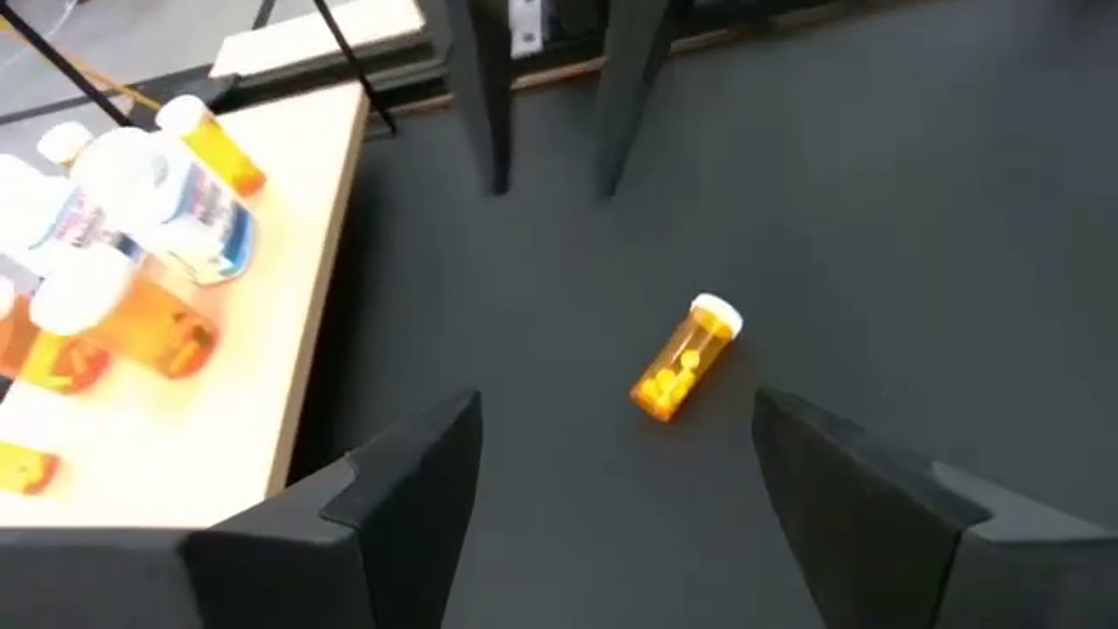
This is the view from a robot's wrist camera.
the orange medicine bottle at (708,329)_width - 0.022 m
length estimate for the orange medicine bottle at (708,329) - 0.065 m
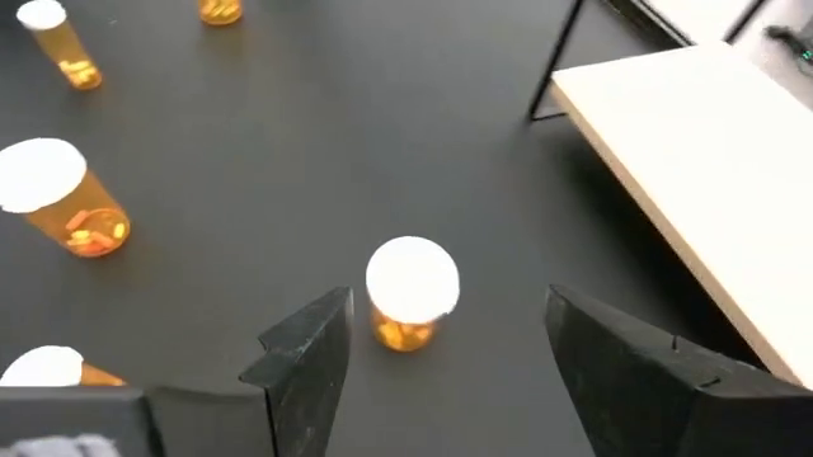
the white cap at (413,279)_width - 0.046 m
